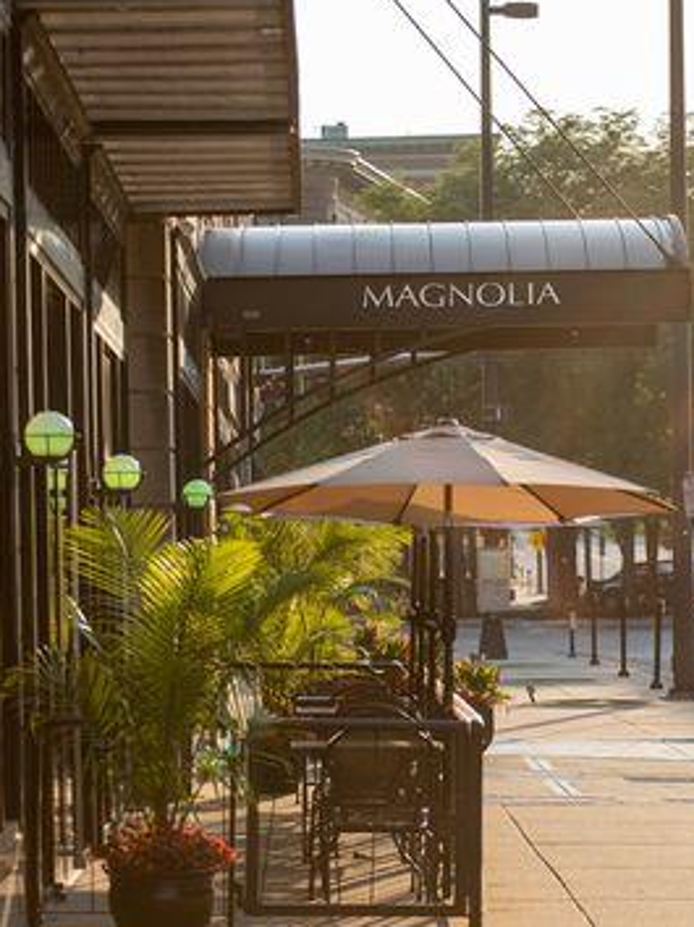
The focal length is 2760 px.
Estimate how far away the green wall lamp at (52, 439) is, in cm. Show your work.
Endpoints: (22, 436), (76, 436)
True span ≈ 21.3 cm
Span in pixels = 76 − 22 = 54 px
Depth = focal length × true span ÷ span in pixels = 2760 × 21.3 ÷ 54 = 1088.7 cm
